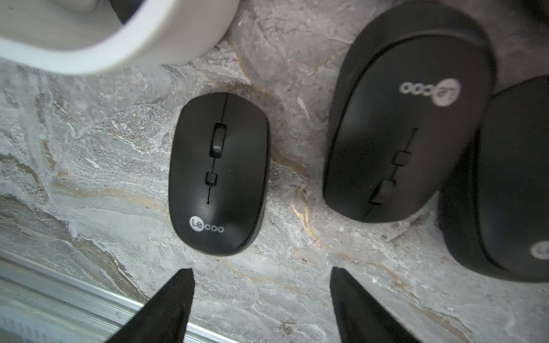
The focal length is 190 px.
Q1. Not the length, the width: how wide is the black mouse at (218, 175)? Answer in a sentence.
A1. The real width of the black mouse at (218, 175) is roughly 5.5 cm.

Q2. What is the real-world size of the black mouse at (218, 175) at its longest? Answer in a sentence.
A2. Judging from the image, the black mouse at (218, 175) is about 8.8 cm long.

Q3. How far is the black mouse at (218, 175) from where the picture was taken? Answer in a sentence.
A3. Relative to the camera, the black mouse at (218, 175) sits at a depth of 10.3 cm.

